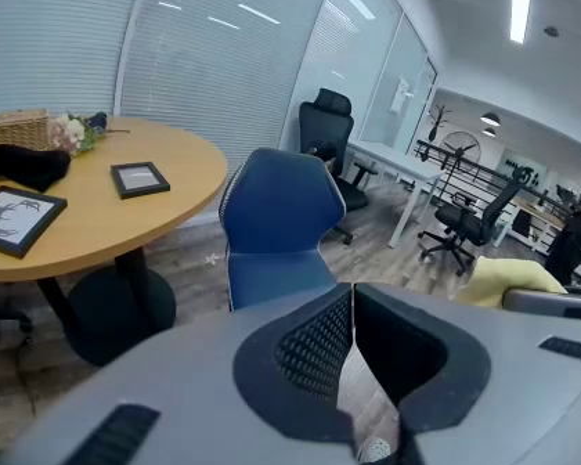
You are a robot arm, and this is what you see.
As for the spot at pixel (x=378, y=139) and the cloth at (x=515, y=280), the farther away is the spot at pixel (x=378, y=139).
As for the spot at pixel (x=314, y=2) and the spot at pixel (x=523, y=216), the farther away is the spot at pixel (x=523, y=216).
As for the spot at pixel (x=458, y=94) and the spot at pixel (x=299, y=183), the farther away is the spot at pixel (x=458, y=94).
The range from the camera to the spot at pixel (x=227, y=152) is 1.3 m.
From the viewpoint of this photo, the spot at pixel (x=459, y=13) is 1.3 m away.
